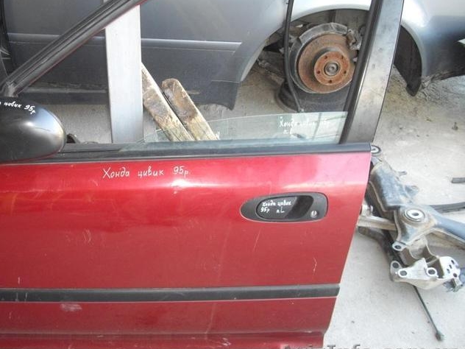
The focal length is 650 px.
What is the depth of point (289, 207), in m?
1.435
